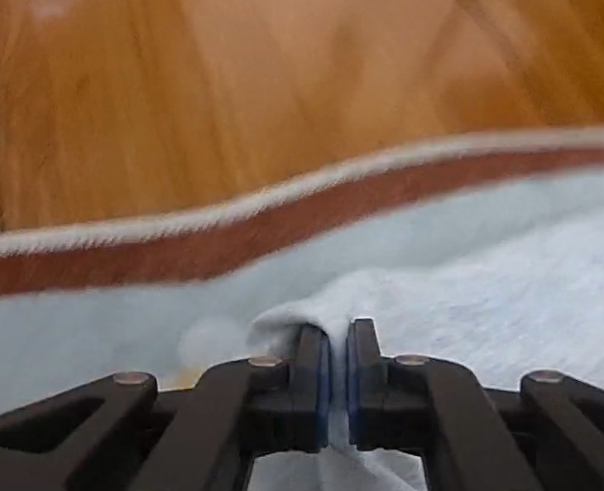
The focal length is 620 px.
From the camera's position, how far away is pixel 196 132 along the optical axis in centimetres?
24.7

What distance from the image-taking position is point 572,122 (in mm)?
316

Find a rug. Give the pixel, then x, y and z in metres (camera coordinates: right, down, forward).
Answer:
[75, 272], at (-0.074, 0.010, 0.194)

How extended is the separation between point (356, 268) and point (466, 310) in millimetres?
42

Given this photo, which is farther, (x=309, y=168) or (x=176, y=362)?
(x=309, y=168)

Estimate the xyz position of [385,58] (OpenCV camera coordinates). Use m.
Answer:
(0.042, -0.094, 0.304)

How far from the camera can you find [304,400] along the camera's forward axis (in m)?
0.100

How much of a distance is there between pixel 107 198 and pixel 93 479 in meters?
0.158

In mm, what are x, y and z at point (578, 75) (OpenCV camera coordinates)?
(169, -102, 345)

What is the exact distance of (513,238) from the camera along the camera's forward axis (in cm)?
24.1

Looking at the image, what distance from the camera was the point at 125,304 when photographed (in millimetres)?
194

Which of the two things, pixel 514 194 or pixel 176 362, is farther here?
pixel 514 194

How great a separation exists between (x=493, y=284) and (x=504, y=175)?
7.8 cm

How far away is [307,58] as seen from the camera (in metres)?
0.289

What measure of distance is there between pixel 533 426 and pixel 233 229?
0.149 m

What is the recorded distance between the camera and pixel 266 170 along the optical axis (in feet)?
0.804

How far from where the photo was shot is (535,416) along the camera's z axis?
0.086 metres

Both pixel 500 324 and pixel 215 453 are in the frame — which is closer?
pixel 215 453
